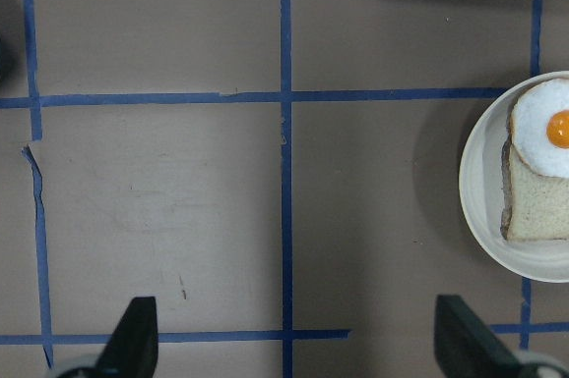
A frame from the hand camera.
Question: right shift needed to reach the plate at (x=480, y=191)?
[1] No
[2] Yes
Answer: 2

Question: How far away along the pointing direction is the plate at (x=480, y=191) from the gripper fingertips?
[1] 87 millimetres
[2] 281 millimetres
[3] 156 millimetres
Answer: 2

